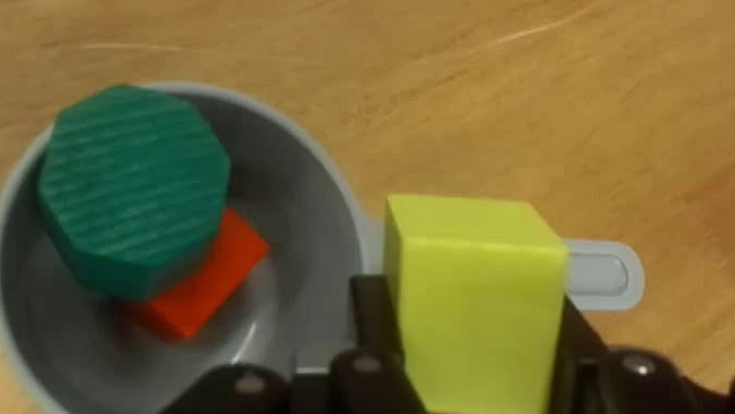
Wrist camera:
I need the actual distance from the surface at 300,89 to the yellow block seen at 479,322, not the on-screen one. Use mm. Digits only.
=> 134
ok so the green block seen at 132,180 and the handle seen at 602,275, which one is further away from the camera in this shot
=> handle
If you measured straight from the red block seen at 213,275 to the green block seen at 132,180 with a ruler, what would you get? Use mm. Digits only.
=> 45
